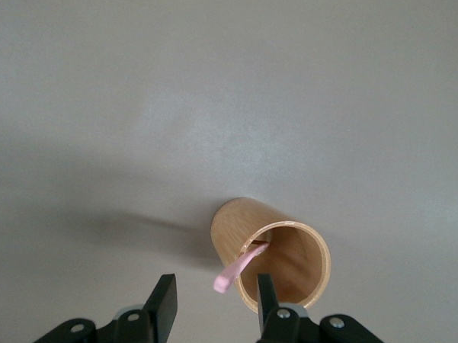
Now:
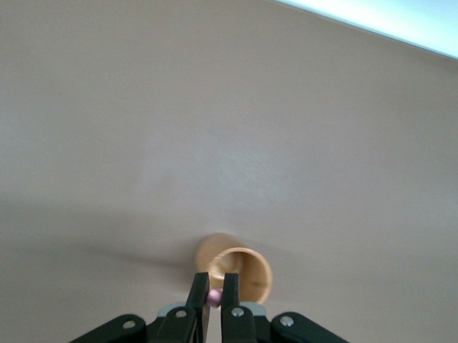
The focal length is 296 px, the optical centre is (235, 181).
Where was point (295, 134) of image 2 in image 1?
[359, 86]
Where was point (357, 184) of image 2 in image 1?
[422, 167]
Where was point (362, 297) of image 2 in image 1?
[399, 308]
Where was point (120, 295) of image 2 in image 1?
[92, 269]
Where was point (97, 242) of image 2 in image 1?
[67, 192]
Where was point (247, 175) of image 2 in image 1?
[287, 131]
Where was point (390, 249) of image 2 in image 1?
[444, 255]
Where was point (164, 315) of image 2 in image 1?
on the gripper
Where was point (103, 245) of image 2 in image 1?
[74, 197]
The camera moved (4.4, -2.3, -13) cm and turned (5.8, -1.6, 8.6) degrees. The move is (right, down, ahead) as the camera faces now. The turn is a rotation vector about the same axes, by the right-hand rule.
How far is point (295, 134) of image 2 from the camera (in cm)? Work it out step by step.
Same point in image 1: (359, 86)
Lens distortion: small
Without the rotation = (359, 86) rotated by (-5.8, 1.6, -8.6) degrees = (352, 100)
Parallax in x = 352 - 295 = 57 px
Pixels from centre = 352 - 235 = 117 px
Depth = (focal length * move right - pixels from centre * move ahead) / parallax = (296 * 4.4 - 117 * (-13)) / 57 = (1302.4 - (-1521)) / 57 = 2823.4 / 57 = 49.5 cm
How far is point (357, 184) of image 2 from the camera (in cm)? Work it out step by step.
Same point in image 1: (422, 167)
Lens distortion: small
Without the rotation = (422, 167) rotated by (-5.8, 1.6, -8.6) degrees = (431, 168)
Parallax in x = 431 - 357 = 74 px
Pixels from centre = 431 - 235 = 196 px
Depth = (focal length * move right - pixels from centre * move ahead) / parallax = (296 * 4.4 - 196 * (-13)) / 74 = (1302.4 - (-2548)) / 74 = 3850.4 / 74 = 52.0 cm
